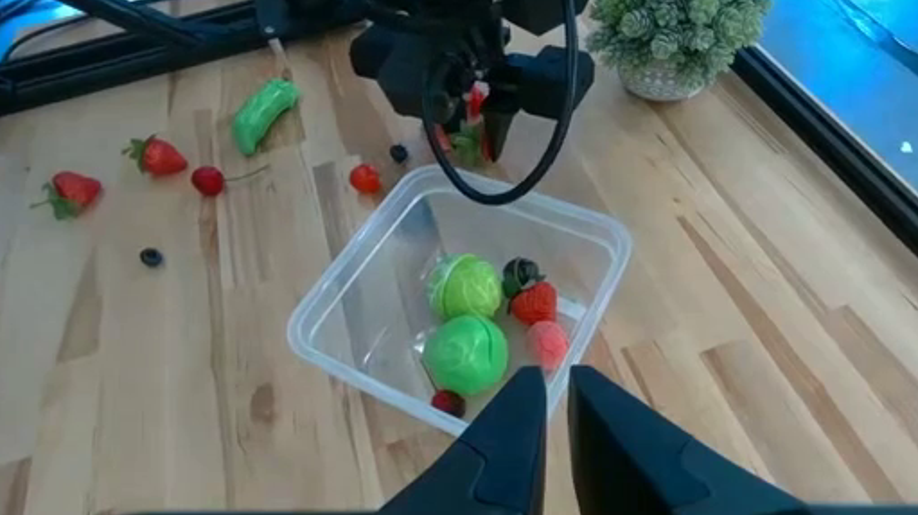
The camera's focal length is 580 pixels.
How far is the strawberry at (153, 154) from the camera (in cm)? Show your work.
Real span ≈ 4.7 cm
Endpoints: (136, 138), (173, 172)
Apparent span = √((173 − 136)² + (172 − 138)²) = 50 px
Distance from the camera = focal length × real span ÷ apparent span = 580 × 4.7 ÷ 50 = 54.5 cm
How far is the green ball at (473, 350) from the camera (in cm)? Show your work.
Real span ≈ 5.2 cm
Endpoints: (430, 373), (503, 336)
Apparent span = √((503 − 430)² + (373 − 336)²) = 82 px
Distance from the camera = focal length × real span ÷ apparent span = 580 × 5.2 ÷ 82 = 36.8 cm
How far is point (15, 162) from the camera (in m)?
0.578
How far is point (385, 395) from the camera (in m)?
0.365
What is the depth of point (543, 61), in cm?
43.9
